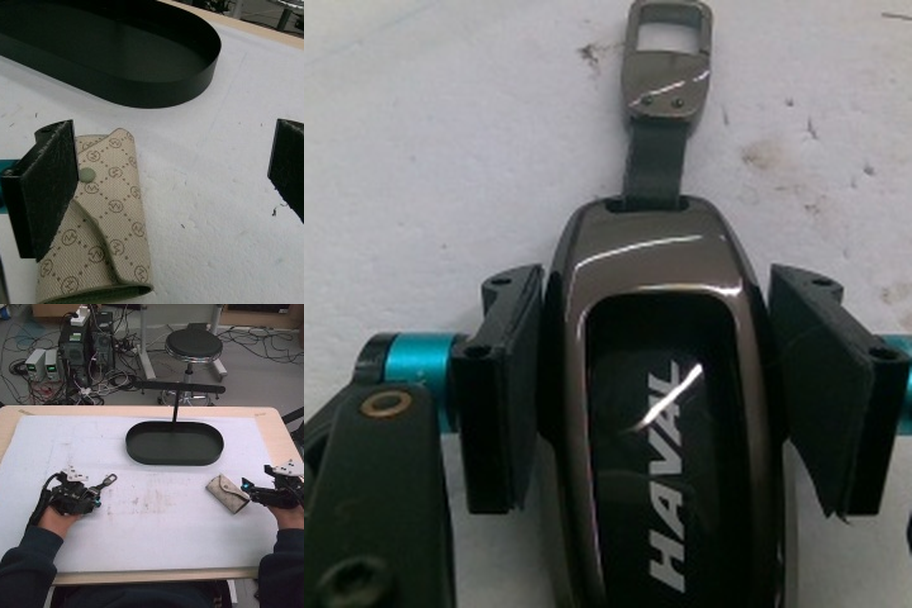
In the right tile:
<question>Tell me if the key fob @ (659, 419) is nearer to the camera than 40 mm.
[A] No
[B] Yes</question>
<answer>[A] No</answer>
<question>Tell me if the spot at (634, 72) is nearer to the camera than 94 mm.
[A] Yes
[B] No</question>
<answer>[B] No</answer>
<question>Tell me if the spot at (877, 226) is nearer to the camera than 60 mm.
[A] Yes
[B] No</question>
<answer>[B] No</answer>
